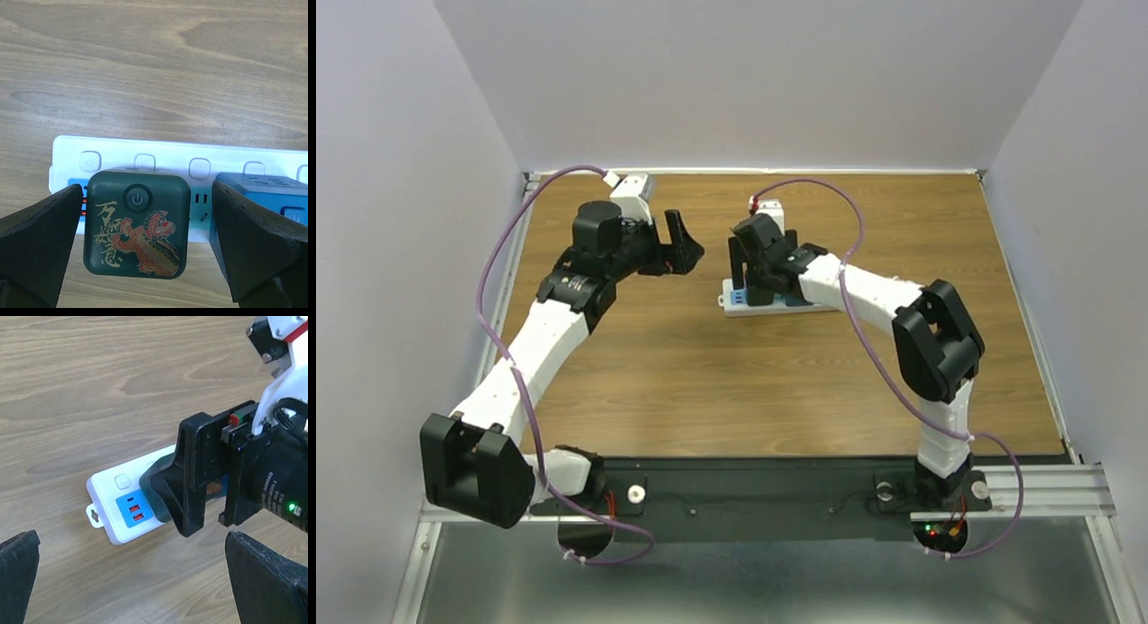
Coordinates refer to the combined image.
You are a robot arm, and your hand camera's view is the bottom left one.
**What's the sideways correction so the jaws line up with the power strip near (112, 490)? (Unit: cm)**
left 2.8cm

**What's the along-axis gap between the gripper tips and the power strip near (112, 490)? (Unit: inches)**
6.1in

